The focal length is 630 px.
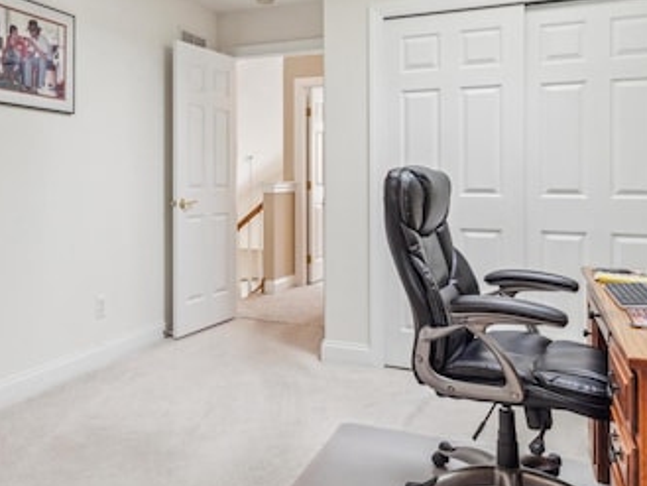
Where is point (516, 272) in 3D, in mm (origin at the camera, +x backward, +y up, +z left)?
(-2598, -106, -731)

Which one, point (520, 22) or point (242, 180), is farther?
point (242, 180)

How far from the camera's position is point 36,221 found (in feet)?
10.2

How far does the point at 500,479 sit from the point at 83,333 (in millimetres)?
2361

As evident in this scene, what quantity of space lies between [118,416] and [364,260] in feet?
5.44

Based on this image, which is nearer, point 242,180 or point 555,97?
point 555,97

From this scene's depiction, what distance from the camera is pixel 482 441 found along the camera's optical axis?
2.79 metres

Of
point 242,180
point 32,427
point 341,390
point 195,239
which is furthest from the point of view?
point 242,180

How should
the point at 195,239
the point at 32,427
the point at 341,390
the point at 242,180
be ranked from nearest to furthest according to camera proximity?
1. the point at 32,427
2. the point at 341,390
3. the point at 195,239
4. the point at 242,180

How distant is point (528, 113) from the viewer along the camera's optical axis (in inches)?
138

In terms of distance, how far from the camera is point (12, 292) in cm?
298

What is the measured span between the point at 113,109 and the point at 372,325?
2.03 meters

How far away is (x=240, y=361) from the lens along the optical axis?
3.83 metres

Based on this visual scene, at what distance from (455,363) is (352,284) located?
1.82 metres

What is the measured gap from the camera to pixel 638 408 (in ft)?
4.53

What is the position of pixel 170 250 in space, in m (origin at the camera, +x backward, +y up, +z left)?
(-4.27, -0.05, 1.07)

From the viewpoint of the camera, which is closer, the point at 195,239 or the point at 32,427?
the point at 32,427

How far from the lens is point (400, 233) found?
6.72 feet

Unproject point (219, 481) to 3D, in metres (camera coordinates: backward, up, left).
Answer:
(-2.32, -0.86, 0.39)

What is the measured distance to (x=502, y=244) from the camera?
142 inches

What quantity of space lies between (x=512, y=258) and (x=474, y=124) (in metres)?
0.75

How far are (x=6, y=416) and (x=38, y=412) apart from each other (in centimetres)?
14

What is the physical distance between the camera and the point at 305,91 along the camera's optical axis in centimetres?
651
